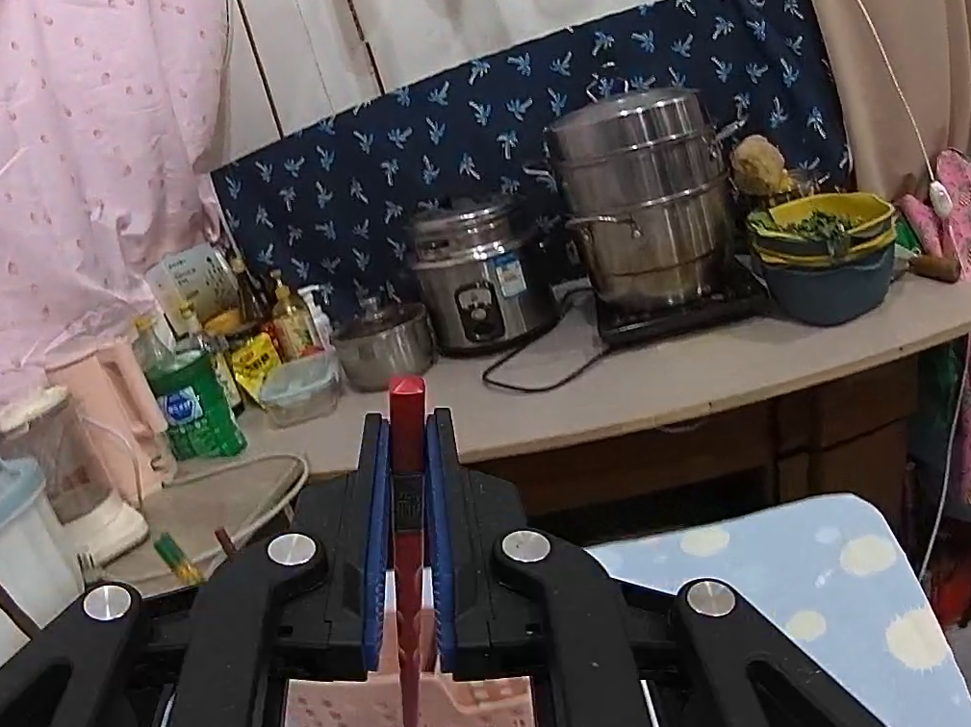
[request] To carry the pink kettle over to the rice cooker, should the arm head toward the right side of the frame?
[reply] yes
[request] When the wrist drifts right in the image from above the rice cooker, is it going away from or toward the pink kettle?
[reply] away from
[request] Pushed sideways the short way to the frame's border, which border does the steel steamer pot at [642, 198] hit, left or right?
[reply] right
